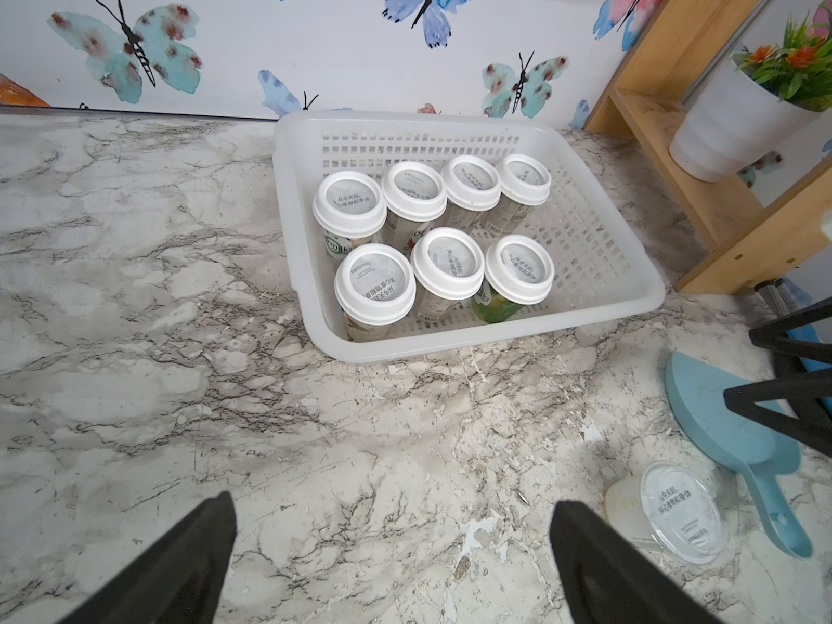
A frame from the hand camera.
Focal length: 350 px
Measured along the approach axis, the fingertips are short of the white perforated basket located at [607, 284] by 27.6 centimetres.
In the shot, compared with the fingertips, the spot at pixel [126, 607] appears lower.
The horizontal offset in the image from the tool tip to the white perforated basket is 22.4 centimetres right.
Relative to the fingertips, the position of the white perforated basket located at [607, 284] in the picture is higher.
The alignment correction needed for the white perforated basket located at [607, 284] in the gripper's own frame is 22.4 centimetres right and 4.6 centimetres down.
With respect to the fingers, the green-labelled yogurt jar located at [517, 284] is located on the right.
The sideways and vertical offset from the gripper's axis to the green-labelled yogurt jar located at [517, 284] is 11.2 centimetres right and 2.8 centimetres down.
